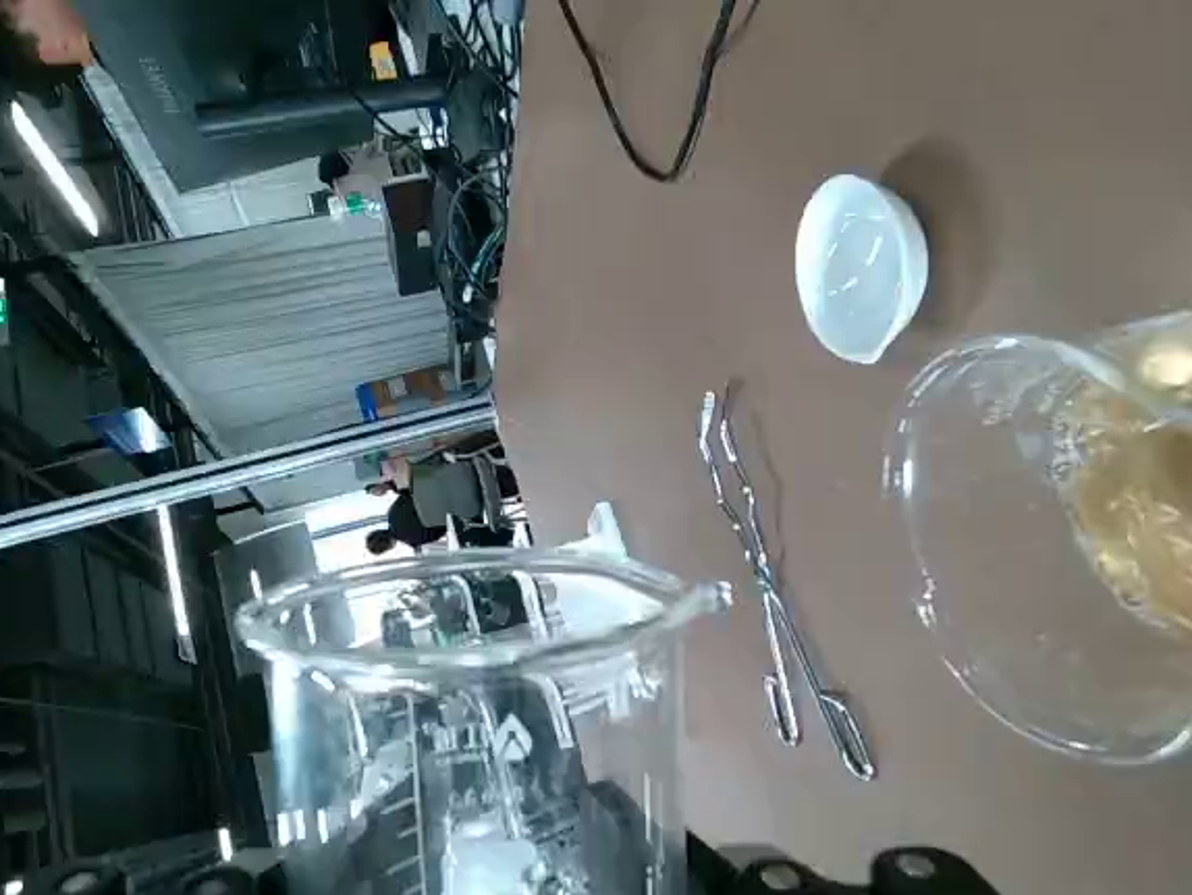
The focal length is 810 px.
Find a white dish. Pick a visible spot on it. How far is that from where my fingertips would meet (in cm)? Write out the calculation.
Where the fingertips would meet: at (521, 783), depth ≈ 15.6 cm
White dish: at (860, 250), depth ≈ 29.3 cm
Forward = object depth - fingertip depth = 29.3 - 15.6 = 13.7 cm
Right of the fingertips ≈ 11.6 cm
Down from the fingertips ≈ -14.7 cm
Total distance = sqrt(forward^2 + right^2 + down^2) = sqrt(13.7^2 + 11.6^2 + (-14.7)^2) = 23.2 cm
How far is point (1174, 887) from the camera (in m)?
0.255
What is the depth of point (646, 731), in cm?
10.2
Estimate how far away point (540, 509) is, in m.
1.187
